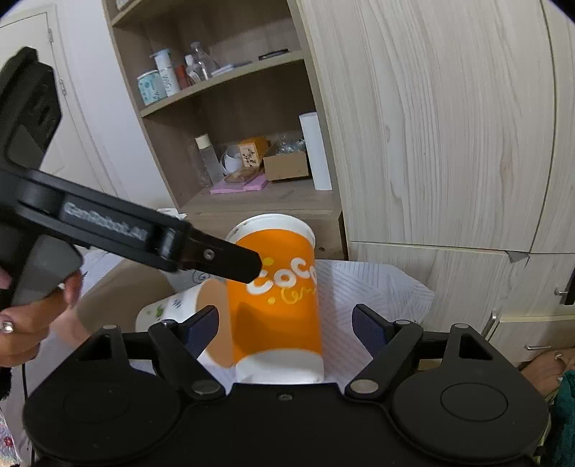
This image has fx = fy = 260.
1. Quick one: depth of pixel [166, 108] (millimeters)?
653 mm.
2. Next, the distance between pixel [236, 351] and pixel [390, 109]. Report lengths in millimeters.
They're about 370 mm apart.
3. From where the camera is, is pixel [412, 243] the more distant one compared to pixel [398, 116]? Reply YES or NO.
YES.
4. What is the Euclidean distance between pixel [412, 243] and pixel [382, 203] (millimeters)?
About 99 mm.
